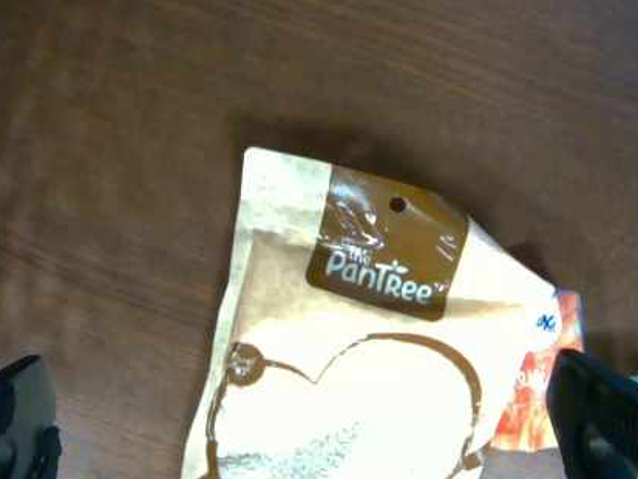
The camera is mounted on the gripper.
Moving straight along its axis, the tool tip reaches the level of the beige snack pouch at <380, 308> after 0.13 meters.
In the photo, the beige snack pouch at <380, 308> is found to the right of the gripper.
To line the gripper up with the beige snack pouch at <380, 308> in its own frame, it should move 0.04 meters to the right and 0.08 meters down.
